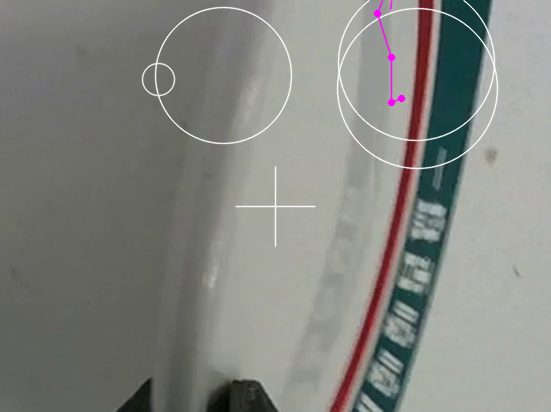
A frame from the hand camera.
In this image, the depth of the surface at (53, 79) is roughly 18.8 cm.
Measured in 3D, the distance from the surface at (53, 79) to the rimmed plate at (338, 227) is 9.8 cm.
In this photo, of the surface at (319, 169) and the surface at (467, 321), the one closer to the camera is the surface at (319, 169).
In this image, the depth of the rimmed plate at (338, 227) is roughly 23.6 cm.
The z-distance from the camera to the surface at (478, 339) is 27.6 cm.
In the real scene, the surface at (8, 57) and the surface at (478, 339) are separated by 19.1 cm, point to point.
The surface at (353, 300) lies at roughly 23.9 cm from the camera.
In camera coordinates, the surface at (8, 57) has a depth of 18.2 cm.
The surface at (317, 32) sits 22.7 cm from the camera.
